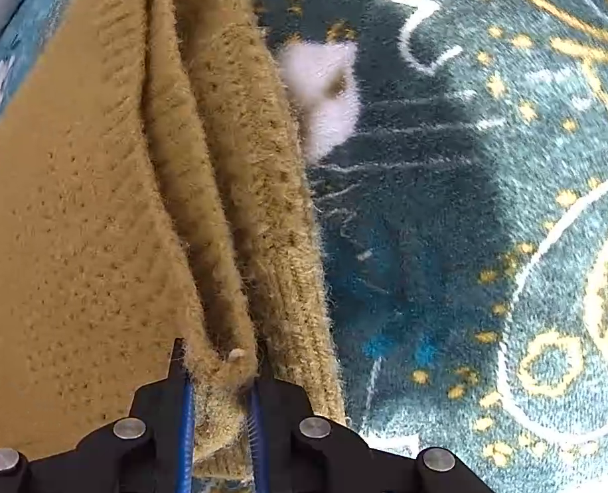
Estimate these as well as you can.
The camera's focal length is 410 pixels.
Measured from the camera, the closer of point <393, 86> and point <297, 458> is point <297, 458>.
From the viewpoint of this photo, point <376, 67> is 127 mm away.
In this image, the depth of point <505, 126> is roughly 104 mm.
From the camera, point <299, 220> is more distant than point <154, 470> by 54 mm.
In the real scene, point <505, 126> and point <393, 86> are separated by 38 mm, point to point.
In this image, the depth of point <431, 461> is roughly 72 mm.
